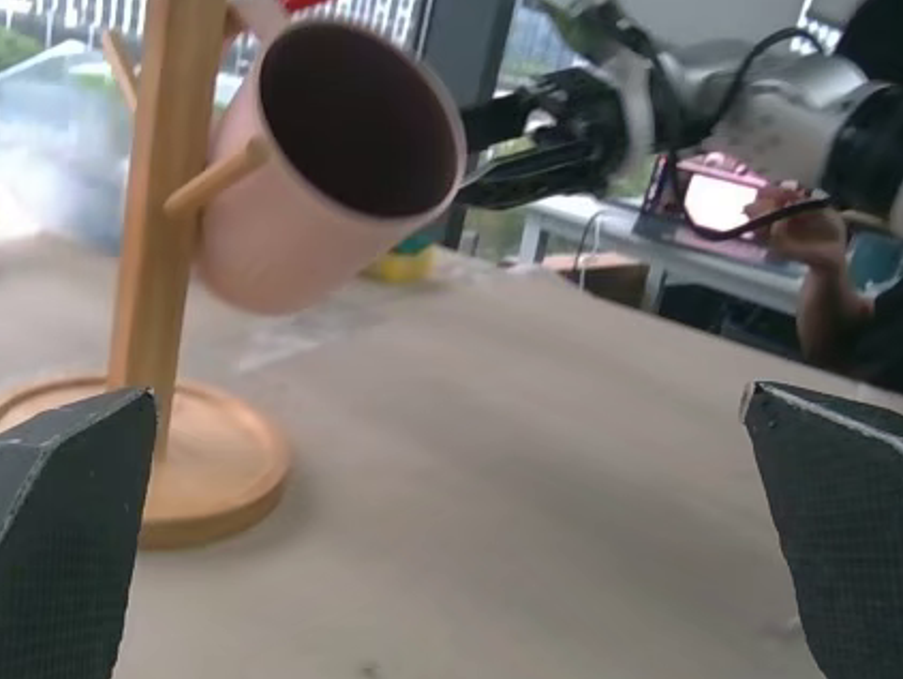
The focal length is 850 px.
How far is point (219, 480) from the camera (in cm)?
32.8
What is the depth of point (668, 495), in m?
0.417
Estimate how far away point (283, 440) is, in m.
0.366
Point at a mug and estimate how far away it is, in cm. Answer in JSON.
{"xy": [326, 215], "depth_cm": 26.5}
